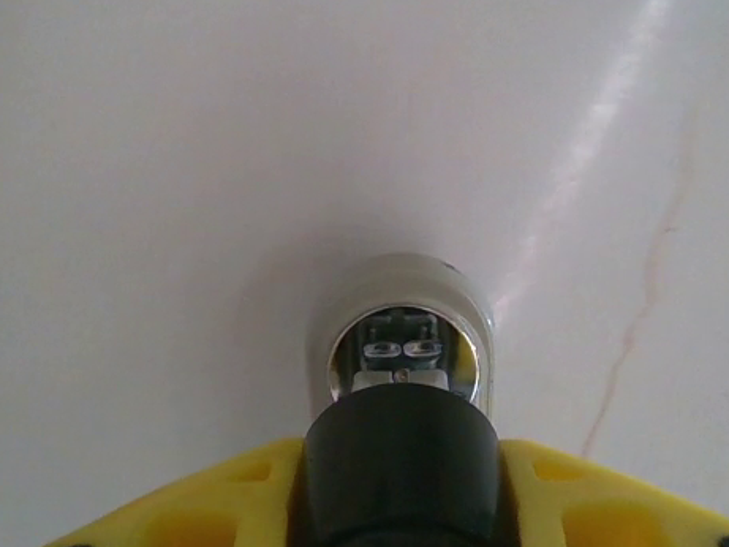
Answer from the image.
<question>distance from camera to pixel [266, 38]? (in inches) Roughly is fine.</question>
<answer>The depth is 5 inches.</answer>
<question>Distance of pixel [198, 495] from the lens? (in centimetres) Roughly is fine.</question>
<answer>Roughly 8 centimetres from the viewpoint.</answer>
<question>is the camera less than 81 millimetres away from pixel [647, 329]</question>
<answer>no</answer>
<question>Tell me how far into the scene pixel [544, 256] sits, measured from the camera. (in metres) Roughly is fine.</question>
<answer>The camera is 0.15 metres from pixel [544, 256].</answer>
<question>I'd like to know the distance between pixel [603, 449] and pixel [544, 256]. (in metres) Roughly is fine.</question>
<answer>The distance is about 0.06 metres.</answer>
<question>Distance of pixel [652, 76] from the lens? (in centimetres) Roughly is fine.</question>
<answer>About 14 centimetres from the camera.</answer>
